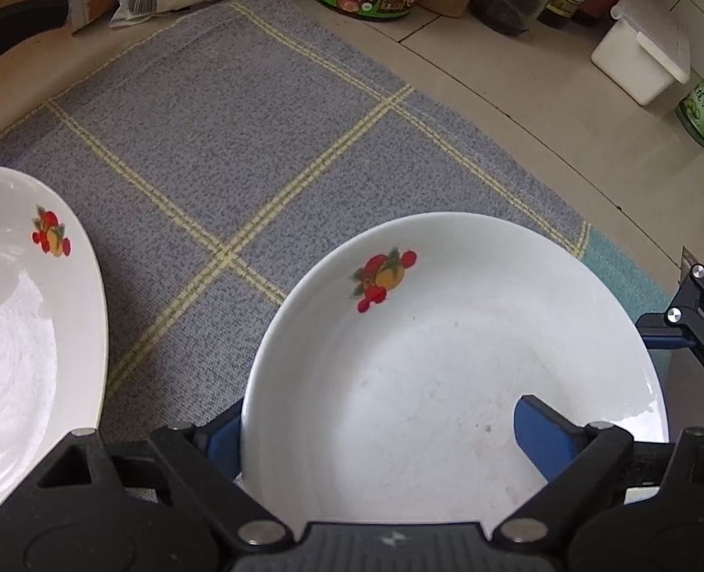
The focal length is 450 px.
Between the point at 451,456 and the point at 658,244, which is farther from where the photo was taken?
the point at 658,244

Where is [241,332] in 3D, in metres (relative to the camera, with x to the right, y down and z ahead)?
(-0.050, 0.021, 0.195)

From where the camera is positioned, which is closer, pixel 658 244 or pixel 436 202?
pixel 436 202

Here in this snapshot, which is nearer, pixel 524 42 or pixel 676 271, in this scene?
pixel 676 271

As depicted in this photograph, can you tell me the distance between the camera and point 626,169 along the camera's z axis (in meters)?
0.335

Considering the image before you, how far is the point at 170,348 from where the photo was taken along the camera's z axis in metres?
0.184

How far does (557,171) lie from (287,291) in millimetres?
223

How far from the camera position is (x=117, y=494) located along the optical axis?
6.5 cm

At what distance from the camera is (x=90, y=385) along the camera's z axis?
142mm

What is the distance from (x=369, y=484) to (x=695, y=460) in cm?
10.7

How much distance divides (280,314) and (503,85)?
29.5cm

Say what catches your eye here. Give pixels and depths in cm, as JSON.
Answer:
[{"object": "pale tiled counter", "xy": [518, 43], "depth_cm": 37.0}, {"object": "cloth", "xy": [219, 133], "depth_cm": 23.4}]

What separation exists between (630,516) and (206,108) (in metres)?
0.267

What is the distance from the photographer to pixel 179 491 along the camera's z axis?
3.00 inches

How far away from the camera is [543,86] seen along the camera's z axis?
34.7cm

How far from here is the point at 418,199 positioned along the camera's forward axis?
0.250 meters

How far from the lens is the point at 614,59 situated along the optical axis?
14.99 inches

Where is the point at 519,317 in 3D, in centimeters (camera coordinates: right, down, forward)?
(7.3, 1.4, 18.5)
